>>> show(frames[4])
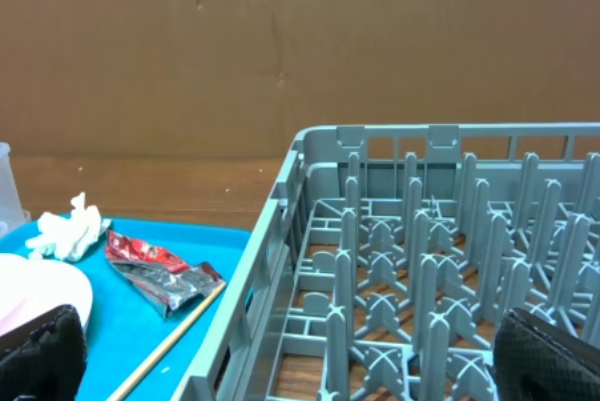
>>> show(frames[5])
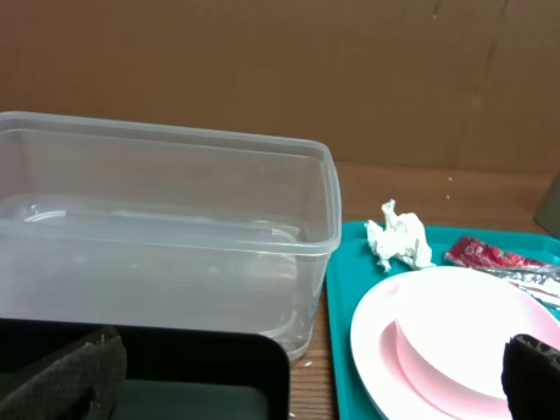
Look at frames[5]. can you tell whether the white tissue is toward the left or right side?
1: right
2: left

1

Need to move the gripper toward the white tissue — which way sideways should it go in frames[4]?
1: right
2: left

2

